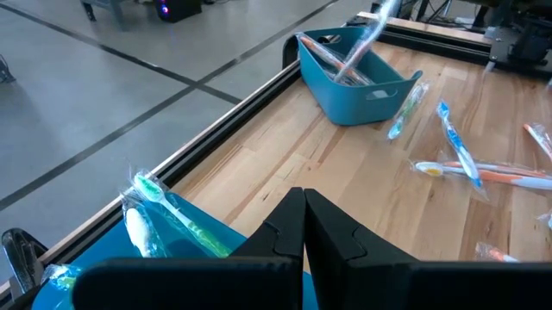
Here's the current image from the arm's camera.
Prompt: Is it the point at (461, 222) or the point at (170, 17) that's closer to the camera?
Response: the point at (461, 222)

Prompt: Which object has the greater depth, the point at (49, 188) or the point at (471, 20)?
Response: the point at (471, 20)

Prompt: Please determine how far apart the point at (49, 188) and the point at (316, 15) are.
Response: 3.18 metres

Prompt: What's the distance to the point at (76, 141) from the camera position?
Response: 1.69 metres

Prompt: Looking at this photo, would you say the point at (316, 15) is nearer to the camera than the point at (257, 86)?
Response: no

